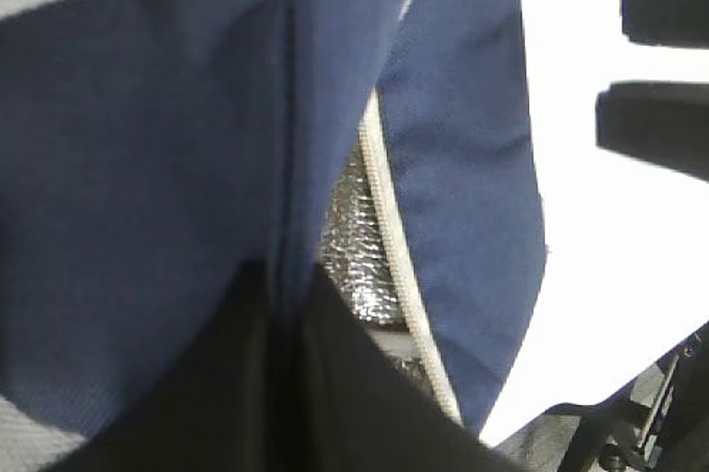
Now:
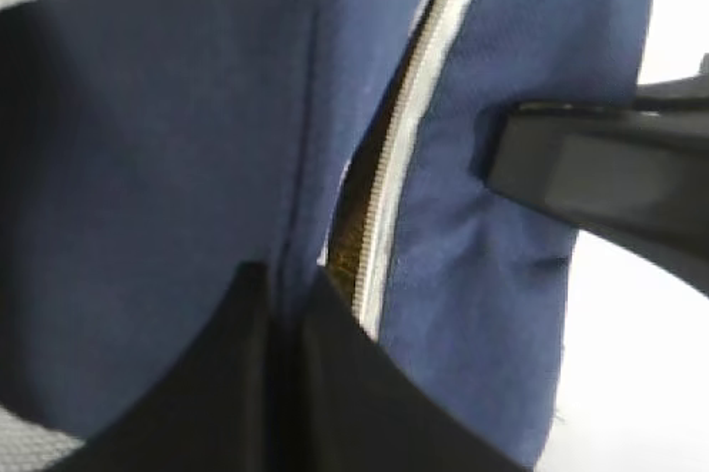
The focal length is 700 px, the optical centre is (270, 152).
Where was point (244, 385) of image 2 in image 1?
on the gripper
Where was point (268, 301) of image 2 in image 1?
on the gripper
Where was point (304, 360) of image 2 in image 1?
on the gripper
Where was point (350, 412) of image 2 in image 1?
on the gripper
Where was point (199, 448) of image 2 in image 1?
on the gripper
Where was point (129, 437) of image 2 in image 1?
on the gripper
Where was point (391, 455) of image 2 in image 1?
on the gripper
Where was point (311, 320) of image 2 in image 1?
on the gripper
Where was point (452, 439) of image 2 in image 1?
on the gripper
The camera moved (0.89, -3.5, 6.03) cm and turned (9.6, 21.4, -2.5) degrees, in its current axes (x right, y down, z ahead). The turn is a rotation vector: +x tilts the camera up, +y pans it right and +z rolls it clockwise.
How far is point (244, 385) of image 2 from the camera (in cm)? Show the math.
Match in image 1: it moves with the camera, so can't triangulate
Depth by eye: about 7.9 cm
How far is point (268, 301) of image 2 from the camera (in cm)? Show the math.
Match in image 1: it moves with the camera, so can't triangulate
Depth by eye: about 10.2 cm
